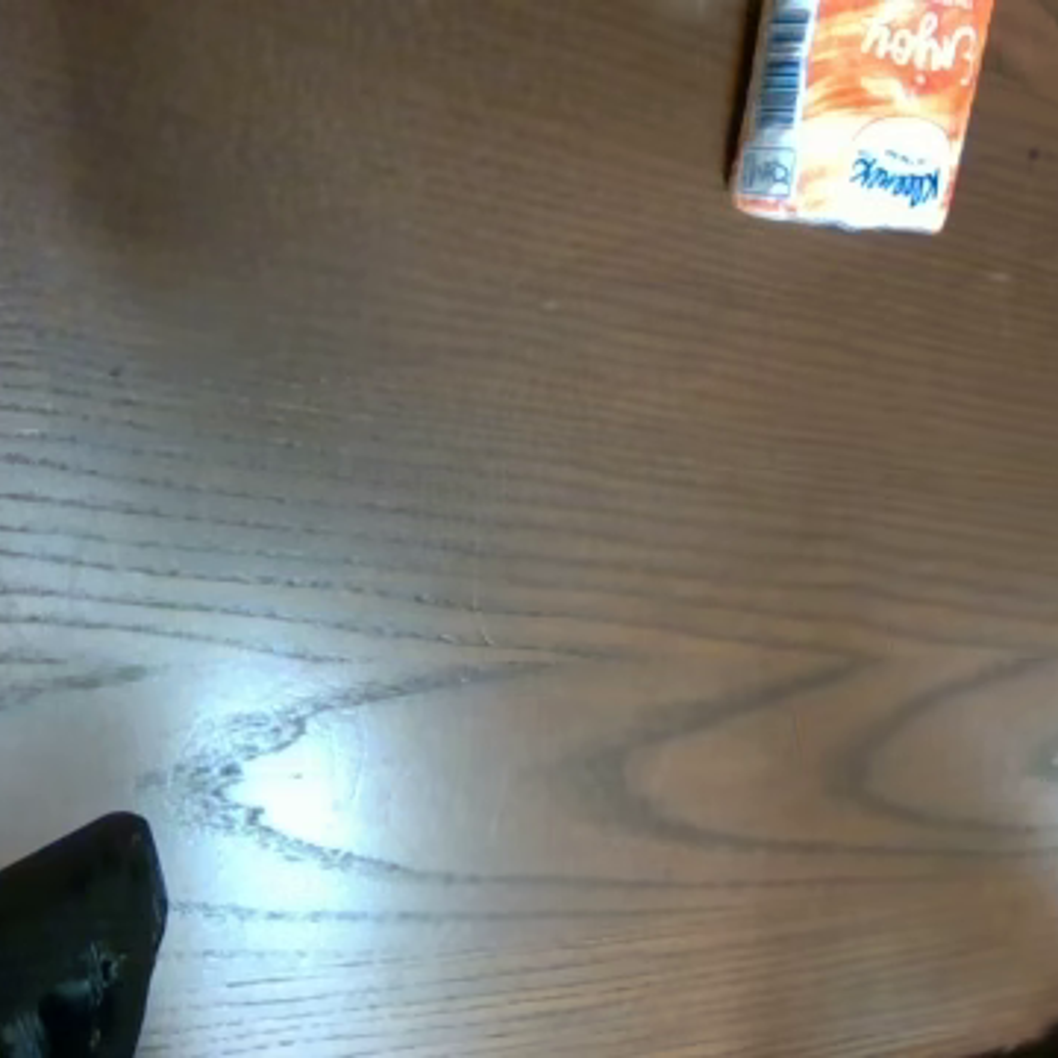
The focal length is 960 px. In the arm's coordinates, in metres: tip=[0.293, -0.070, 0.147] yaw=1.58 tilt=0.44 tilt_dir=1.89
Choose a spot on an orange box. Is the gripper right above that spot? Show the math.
Orange box: pixel (868, 63)
Going straight down, the gripper lands at: (337, 473)
Offset right in the image ~ 0.122 m
Offset up in the image ~ 0.097 m
Image right, in the arm's axes = (cos(yaw), sin(yaw)) = (cos(1.58), sin(1.58)) = (-0.009, 1.000)
Image up, in the arm's axes = (-sin(yaw), cos(yaw)) = (-1.000, -0.009)
Move = offset right * image right + offset up * image up = 0.122 * (-0.009, 1.000) + 0.097 * (-1.000, -0.009) = (-0.098, 0.121) m
New position = tip + move = (0.293, -0.070) + (-0.098, 0.121) = (0.195, 0.051) m
Length of the move = sqrt((-0.098)**2 + 0.121**2) = 0.156 m
Lined up (within 0.02 m)? 0.156 >= 0.02, so no
